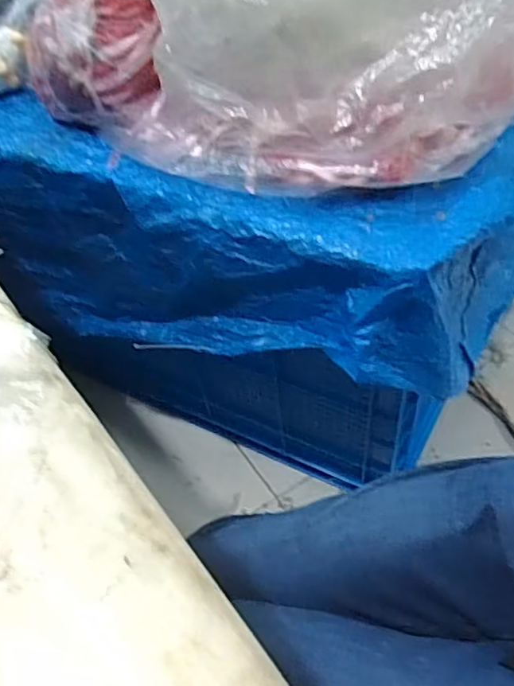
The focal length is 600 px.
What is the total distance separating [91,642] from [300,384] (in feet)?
2.216

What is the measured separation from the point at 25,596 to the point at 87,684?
51mm

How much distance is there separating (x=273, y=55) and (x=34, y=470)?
533 millimetres

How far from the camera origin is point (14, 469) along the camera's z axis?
0.970 ft

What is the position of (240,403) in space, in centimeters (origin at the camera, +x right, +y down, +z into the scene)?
(-2.8, 10.4, 101.5)

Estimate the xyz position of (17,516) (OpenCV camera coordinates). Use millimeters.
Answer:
(-114, 83, 280)

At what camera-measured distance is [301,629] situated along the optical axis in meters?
0.388

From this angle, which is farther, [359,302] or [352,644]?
[359,302]

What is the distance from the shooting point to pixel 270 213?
69.9 cm

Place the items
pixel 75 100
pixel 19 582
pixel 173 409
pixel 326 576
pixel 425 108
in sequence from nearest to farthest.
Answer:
pixel 19 582
pixel 326 576
pixel 425 108
pixel 75 100
pixel 173 409

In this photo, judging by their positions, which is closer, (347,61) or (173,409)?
(347,61)

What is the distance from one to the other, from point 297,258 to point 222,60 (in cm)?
21.4

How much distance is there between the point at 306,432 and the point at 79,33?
608 mm

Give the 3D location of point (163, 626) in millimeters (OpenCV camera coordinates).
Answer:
(-39, 118, 237)

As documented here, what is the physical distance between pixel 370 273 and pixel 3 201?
0.561 meters

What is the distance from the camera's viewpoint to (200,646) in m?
0.230

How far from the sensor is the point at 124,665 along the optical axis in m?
0.230

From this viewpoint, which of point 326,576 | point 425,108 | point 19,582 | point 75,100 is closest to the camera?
point 19,582

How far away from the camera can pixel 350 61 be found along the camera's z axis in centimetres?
68.3

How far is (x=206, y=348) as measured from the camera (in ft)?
2.707

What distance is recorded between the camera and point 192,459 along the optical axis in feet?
3.607

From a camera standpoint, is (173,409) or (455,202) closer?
(455,202)

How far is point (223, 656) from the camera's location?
0.739ft
